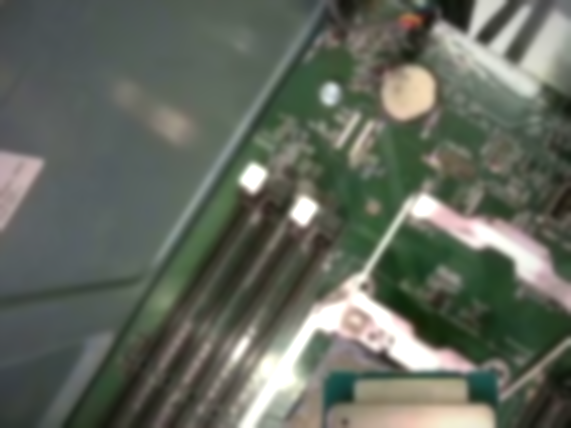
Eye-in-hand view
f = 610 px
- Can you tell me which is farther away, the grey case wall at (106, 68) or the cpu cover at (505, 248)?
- the cpu cover
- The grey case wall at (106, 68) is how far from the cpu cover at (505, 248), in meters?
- approx. 0.142 m
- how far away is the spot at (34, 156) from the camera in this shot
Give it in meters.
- approx. 0.122 m
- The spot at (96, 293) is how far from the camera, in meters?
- approx. 0.192 m
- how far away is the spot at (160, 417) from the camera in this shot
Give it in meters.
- approx. 0.225 m
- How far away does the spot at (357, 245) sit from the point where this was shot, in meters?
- approx. 0.215 m
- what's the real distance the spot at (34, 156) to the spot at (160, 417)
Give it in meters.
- approx. 0.133 m
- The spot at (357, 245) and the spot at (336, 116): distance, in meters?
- approx. 0.047 m
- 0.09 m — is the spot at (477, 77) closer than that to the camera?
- no
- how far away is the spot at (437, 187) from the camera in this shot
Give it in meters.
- approx. 0.211 m
